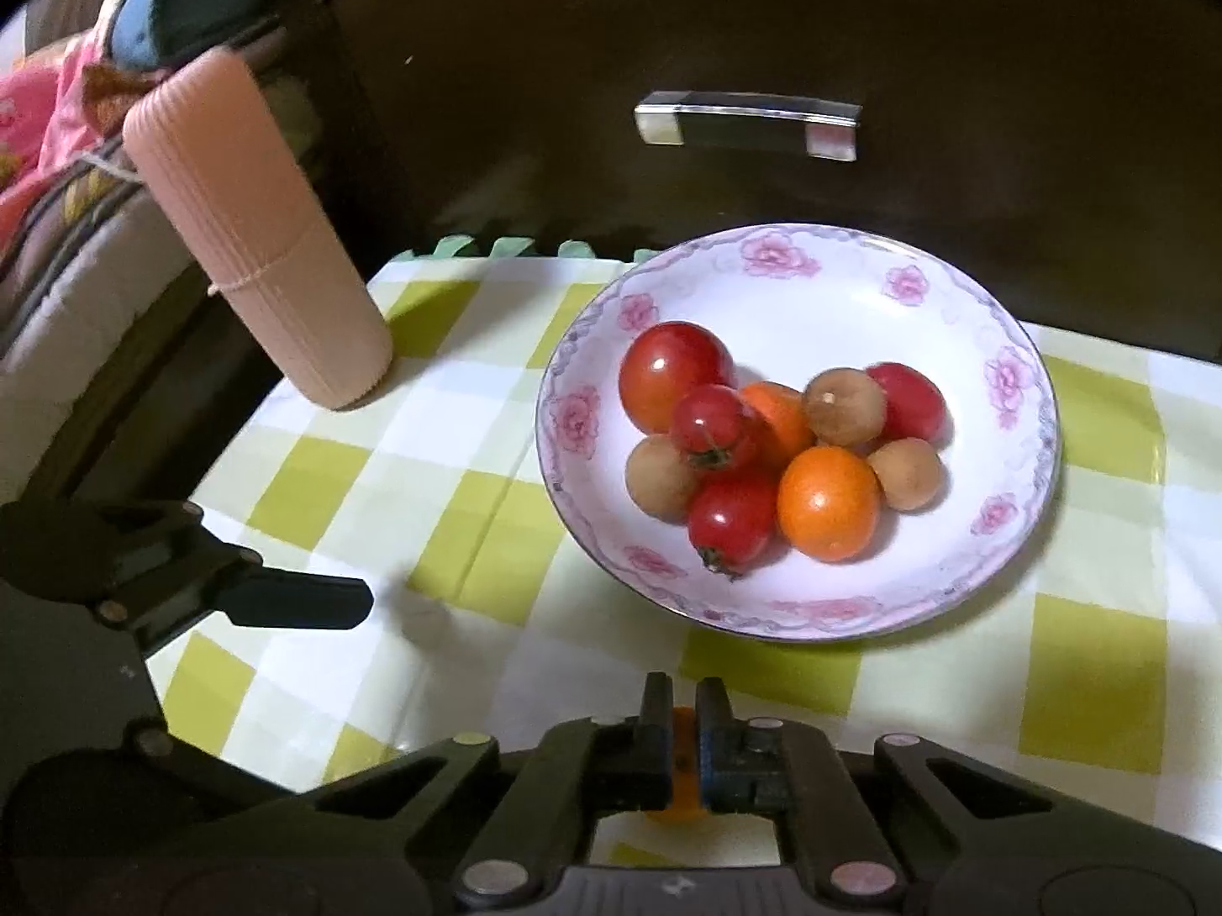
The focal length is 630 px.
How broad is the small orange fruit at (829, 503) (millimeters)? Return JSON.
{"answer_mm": 32}
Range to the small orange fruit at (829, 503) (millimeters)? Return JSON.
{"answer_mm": 186}
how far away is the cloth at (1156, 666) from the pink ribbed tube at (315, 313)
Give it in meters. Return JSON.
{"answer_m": 0.368}
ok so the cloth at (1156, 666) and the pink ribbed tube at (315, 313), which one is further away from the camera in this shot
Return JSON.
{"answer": "pink ribbed tube"}
